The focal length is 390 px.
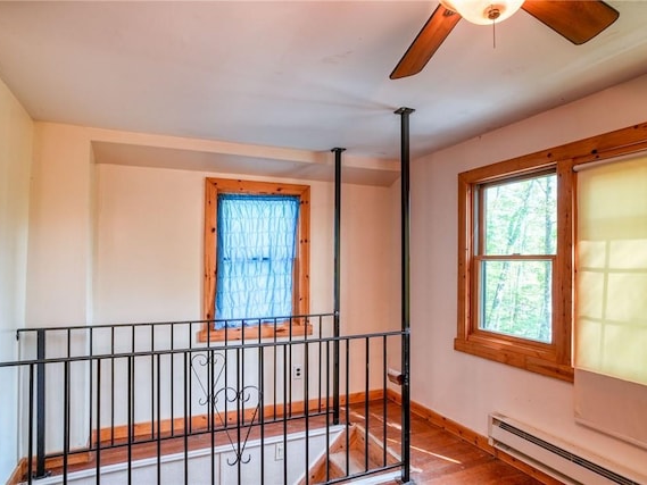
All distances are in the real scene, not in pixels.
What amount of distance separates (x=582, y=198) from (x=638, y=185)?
0.98 feet

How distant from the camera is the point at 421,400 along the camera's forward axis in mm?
3580

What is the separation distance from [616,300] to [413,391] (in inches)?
82.0

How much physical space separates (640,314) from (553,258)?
1.91 ft

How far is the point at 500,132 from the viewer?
287 cm

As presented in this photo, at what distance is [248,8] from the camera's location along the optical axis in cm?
148

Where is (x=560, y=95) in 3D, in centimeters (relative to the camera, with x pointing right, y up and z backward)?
(141, 87, -228)

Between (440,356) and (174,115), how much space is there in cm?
287

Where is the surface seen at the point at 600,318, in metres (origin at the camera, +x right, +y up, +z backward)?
(1.60, -0.44, -2.21)

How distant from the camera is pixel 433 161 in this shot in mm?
3562

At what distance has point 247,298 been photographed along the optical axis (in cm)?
366

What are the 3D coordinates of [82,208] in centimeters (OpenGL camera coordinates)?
(-175, 25, -282)

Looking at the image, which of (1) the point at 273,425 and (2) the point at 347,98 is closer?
(2) the point at 347,98

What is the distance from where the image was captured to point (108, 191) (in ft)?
10.8

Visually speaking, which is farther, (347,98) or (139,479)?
(139,479)

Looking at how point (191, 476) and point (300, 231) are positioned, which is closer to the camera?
point (191, 476)

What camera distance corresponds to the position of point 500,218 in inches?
117

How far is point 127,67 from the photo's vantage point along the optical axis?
196cm

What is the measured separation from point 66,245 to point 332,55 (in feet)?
7.48

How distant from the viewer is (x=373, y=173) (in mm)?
3878

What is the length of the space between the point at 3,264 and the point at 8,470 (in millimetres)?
1249

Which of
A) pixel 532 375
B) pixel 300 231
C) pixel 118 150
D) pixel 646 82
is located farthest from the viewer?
pixel 300 231

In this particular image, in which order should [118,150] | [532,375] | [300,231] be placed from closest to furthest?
[532,375] → [118,150] → [300,231]
